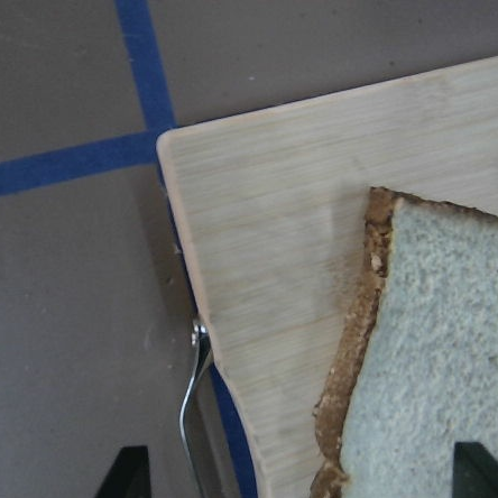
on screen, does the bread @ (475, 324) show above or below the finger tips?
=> In the picture, the bread @ (475, 324) is above the finger tips.
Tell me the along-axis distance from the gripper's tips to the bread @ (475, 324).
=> 3.1cm forward.
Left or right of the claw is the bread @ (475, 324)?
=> Right, that's it.
